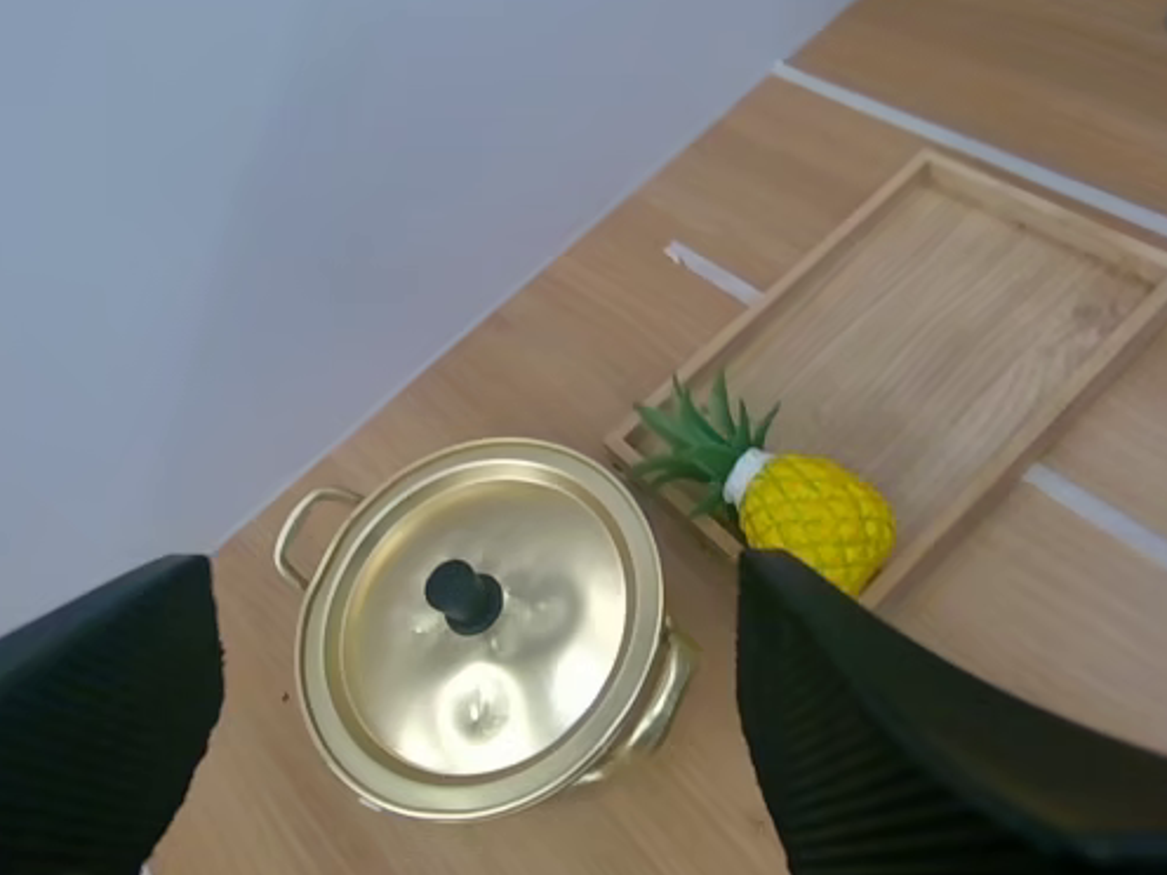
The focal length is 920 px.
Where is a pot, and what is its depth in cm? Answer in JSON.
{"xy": [514, 709], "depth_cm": 37.1}
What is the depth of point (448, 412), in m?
0.567
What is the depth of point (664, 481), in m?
0.448
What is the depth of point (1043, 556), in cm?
41.2
